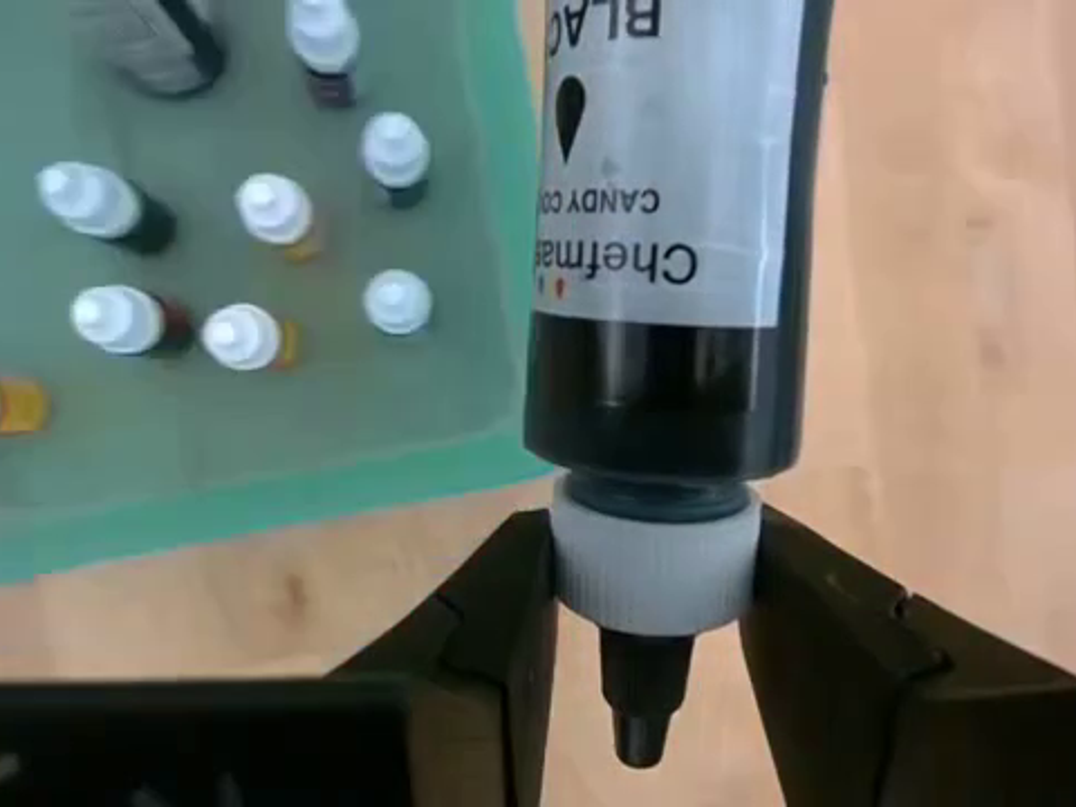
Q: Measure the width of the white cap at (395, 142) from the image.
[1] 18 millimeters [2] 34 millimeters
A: 1
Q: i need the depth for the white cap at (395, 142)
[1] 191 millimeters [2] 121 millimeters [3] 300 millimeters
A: 1
